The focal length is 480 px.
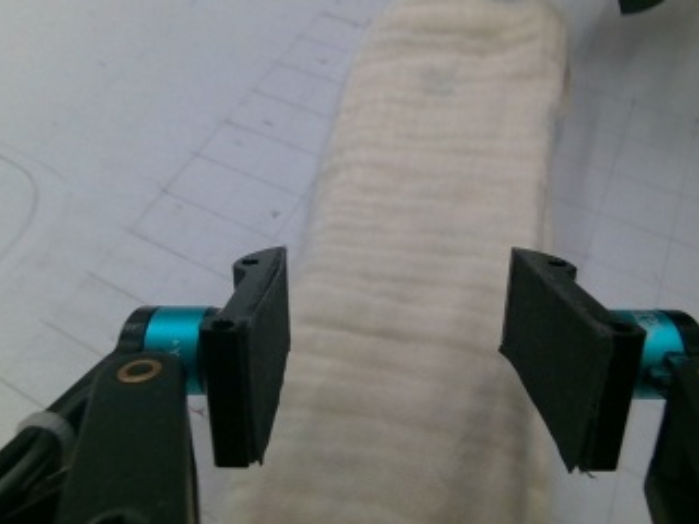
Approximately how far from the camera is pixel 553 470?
124 millimetres

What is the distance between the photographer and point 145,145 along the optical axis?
0.603 ft

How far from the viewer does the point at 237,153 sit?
0.180 m

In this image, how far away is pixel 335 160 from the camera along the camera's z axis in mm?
159

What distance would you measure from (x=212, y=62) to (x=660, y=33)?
7.79 inches

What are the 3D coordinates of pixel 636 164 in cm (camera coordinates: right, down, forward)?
(10.5, -3.6, 17.2)

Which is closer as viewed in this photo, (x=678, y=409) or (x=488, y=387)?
(x=678, y=409)

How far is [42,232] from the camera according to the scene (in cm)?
16.5

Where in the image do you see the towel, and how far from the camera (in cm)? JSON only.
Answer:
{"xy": [424, 271], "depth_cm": 13.2}

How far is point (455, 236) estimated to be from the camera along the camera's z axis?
0.447ft

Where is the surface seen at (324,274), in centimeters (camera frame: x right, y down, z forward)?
(-0.7, 0.3, 13.4)

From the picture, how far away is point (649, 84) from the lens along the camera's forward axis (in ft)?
0.632

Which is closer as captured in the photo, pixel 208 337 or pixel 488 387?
pixel 208 337

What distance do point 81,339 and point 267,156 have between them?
0.291ft

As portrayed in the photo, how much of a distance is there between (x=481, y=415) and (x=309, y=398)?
0.136ft

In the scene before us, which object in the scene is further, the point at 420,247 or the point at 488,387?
the point at 420,247

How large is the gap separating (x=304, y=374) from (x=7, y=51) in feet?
0.712

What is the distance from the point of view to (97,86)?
20.2cm
